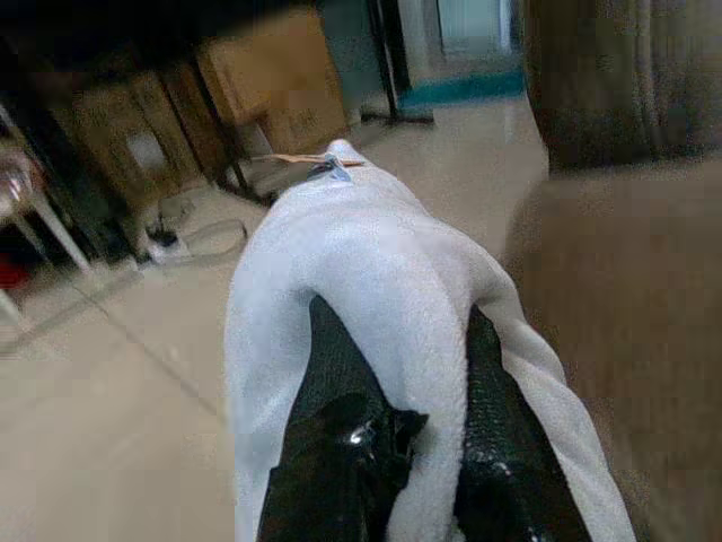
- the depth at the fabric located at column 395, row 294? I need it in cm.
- 6.4 centimetres
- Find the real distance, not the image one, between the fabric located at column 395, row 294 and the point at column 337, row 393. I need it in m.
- 0.016 metres
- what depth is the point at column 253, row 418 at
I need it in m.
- 0.102 metres
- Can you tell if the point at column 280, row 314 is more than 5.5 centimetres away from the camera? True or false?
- True
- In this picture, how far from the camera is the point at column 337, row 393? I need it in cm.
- 6.1 centimetres
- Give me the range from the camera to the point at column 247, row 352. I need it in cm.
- 10.5 centimetres
